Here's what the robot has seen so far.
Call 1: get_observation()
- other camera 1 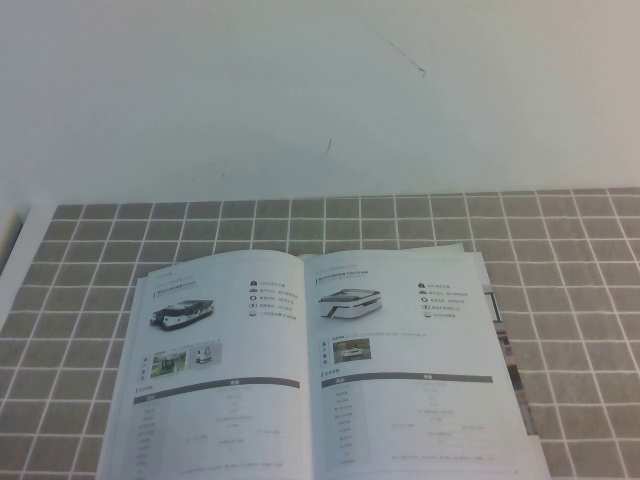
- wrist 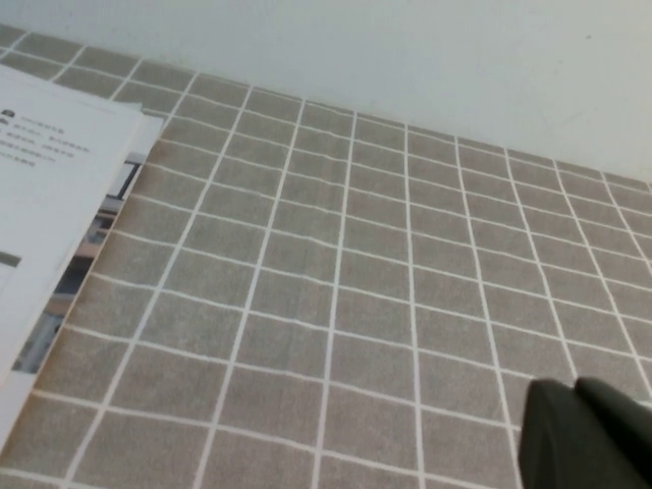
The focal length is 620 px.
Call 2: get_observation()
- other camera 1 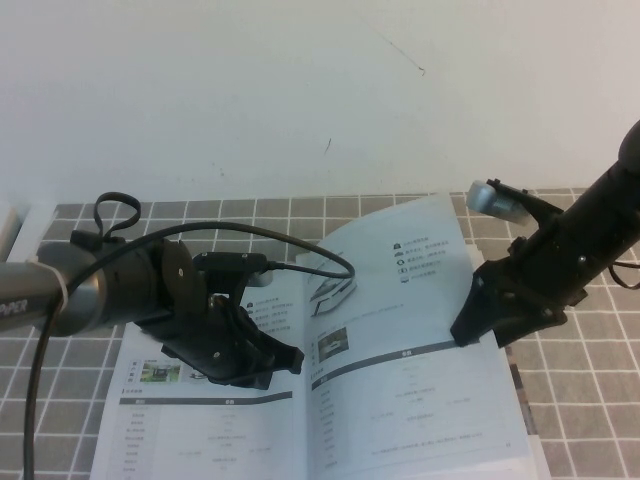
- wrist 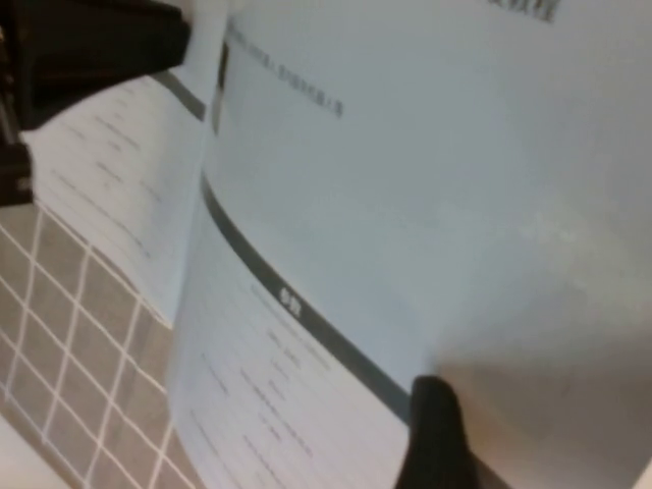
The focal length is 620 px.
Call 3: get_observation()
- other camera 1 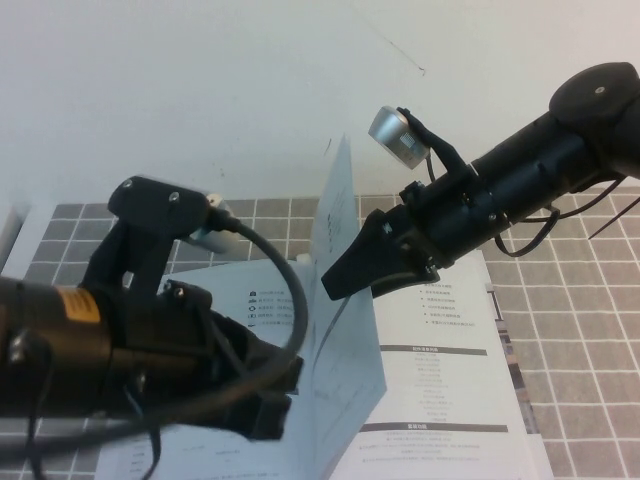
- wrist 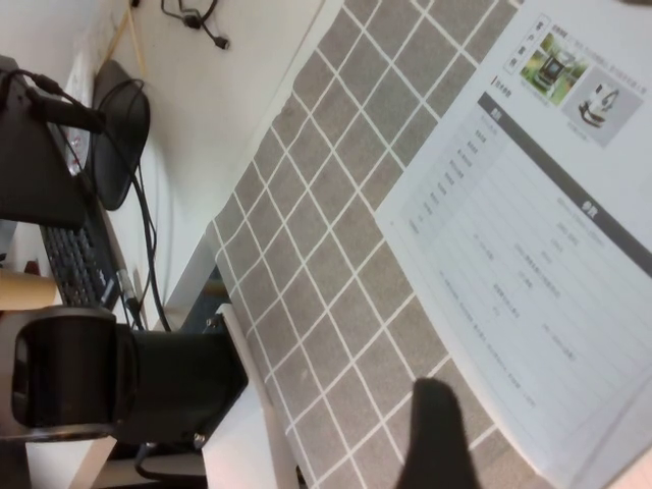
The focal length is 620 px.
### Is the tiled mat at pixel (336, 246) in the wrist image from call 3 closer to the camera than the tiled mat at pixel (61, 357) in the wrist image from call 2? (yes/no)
No

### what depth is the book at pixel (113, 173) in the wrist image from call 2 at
Approximately 0.317 metres

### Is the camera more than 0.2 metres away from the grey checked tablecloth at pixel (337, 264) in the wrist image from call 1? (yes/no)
Yes

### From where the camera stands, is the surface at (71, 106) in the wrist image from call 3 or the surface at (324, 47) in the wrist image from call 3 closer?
The surface at (324, 47) in the wrist image from call 3

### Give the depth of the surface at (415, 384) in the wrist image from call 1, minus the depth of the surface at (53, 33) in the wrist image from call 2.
0.110 metres

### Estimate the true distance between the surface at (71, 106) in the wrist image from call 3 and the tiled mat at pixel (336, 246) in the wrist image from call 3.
Approximately 0.495 metres

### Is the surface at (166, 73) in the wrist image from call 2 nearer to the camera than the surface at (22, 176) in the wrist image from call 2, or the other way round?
The surface at (22, 176) in the wrist image from call 2

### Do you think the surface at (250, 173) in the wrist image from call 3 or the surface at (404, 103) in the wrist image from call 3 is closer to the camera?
The surface at (404, 103) in the wrist image from call 3

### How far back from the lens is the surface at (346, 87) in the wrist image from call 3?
Approximately 0.472 metres

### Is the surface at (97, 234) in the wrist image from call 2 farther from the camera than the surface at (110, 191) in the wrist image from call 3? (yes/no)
No

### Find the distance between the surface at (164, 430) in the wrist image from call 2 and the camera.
Approximately 0.344 metres

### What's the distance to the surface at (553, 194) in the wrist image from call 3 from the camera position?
Approximately 0.314 metres

